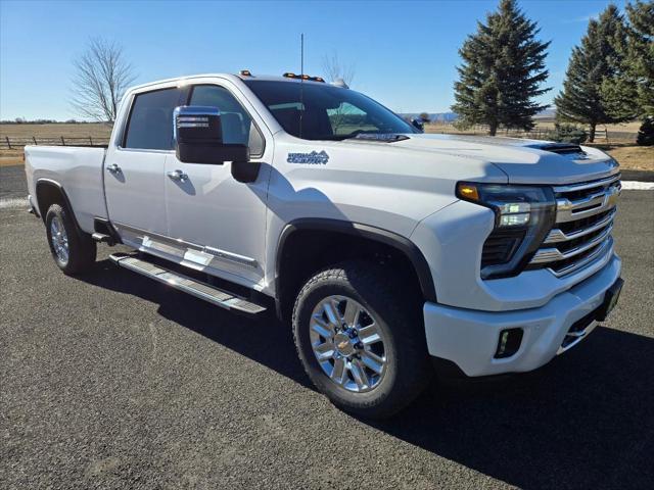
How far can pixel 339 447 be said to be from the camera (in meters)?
2.50

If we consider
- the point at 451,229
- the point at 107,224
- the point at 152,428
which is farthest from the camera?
the point at 107,224

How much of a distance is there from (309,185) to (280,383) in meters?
1.31

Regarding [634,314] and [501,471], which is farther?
[634,314]

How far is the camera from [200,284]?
3.61 meters

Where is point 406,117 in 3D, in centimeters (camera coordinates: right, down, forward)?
(81, -129, 491)

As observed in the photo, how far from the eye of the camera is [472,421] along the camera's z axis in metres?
2.70

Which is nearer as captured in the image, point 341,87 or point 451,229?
point 451,229

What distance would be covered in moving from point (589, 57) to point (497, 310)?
37.2 m

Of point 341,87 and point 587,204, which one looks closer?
point 587,204

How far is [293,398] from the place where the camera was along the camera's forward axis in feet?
9.66

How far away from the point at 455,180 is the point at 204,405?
1.93 meters

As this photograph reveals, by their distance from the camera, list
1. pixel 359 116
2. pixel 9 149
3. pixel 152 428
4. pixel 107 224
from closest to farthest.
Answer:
pixel 152 428
pixel 359 116
pixel 107 224
pixel 9 149

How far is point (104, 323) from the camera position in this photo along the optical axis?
411 centimetres

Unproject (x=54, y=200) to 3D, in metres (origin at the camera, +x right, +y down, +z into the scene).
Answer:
(-3.06, -0.50, 5.43)

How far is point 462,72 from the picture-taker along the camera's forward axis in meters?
32.2

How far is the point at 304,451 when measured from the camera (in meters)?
2.46

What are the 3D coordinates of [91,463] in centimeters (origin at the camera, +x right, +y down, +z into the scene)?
(-116, 108, 238)

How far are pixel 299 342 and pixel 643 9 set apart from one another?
29419 millimetres

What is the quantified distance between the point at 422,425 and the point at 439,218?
1228 mm

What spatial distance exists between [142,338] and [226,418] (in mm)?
1393

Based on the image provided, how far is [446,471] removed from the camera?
2.32 m

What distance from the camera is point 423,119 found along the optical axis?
4.93 metres
